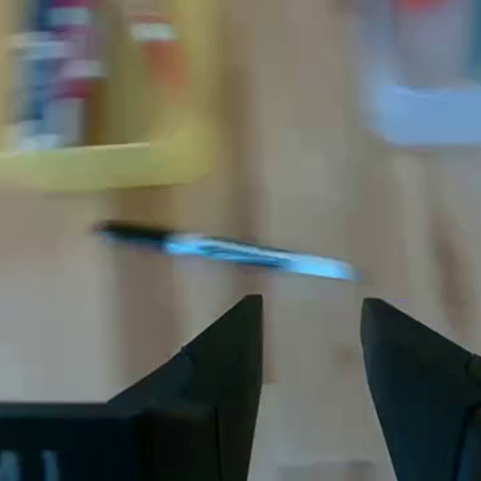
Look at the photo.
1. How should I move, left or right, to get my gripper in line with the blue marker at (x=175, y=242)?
Left.
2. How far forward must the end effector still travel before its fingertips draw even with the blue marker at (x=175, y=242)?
Approx. 13.0 cm.
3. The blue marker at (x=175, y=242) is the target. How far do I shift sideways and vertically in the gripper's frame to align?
Left 6.9 cm, down 2.5 cm.
